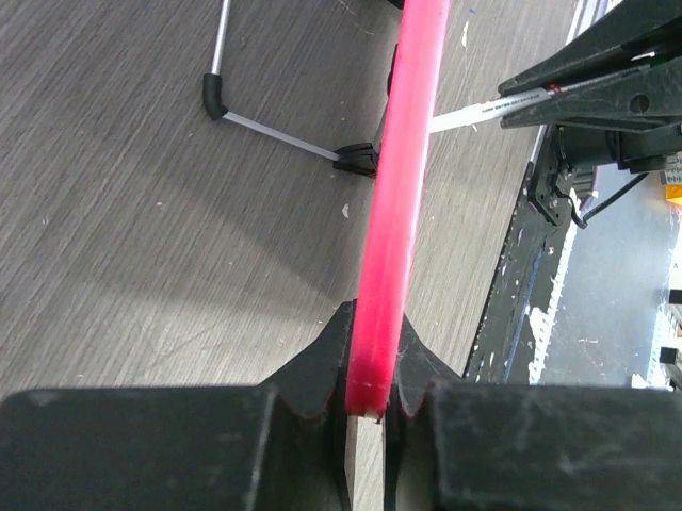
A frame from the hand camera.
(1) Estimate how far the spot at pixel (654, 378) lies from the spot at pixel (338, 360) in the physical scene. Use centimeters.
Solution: 86.1
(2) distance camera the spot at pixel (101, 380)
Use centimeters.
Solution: 24.3
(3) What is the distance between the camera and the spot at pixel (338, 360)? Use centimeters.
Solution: 9.6
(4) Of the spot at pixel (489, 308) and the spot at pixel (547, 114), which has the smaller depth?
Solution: spot at pixel (547, 114)
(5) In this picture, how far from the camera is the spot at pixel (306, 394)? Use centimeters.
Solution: 7.7
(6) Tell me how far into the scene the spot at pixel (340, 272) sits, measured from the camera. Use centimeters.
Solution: 33.8
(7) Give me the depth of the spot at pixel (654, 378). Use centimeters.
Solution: 74.2
